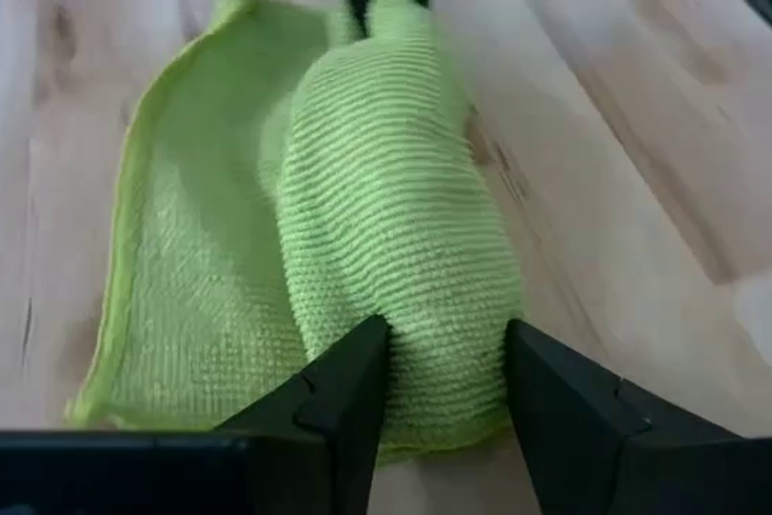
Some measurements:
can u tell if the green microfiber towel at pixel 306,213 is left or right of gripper left
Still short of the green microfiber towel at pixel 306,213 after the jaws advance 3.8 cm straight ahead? no
